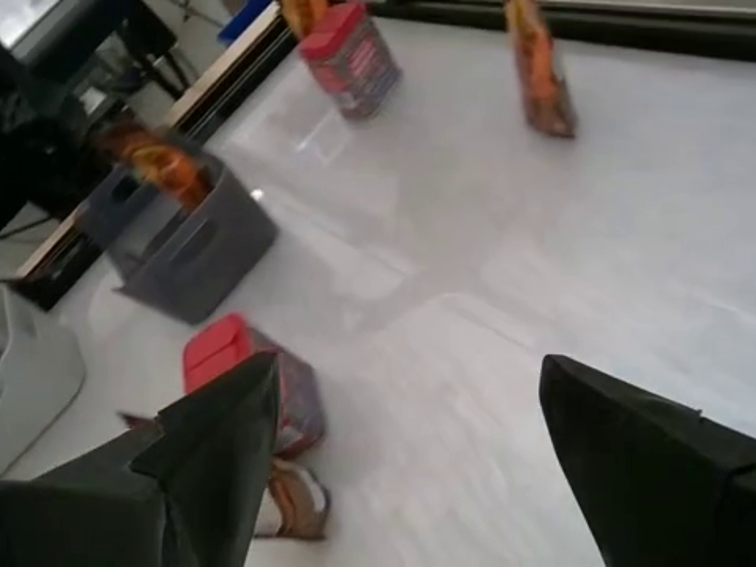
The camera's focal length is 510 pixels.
Query: Would you say the red box at (218,350) is left or right of the gripper?
Result: left
Query: How far back from the lens is the red box at (218,350)? I need it in centimetres.
Result: 30.0 cm
